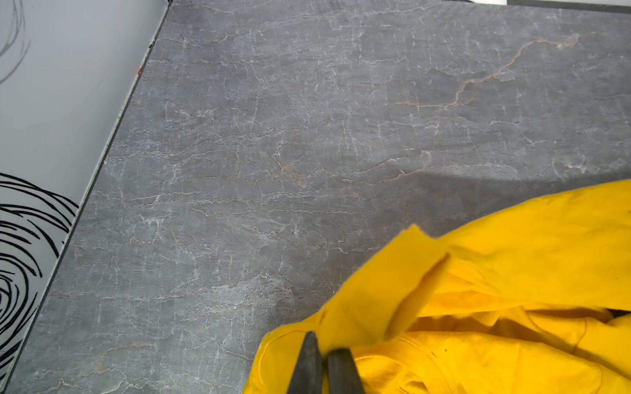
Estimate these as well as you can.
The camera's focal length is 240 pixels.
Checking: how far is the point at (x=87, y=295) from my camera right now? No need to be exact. 0.31 m
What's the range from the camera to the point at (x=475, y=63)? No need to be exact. 0.32 m
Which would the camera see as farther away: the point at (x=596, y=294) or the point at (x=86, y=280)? The point at (x=86, y=280)
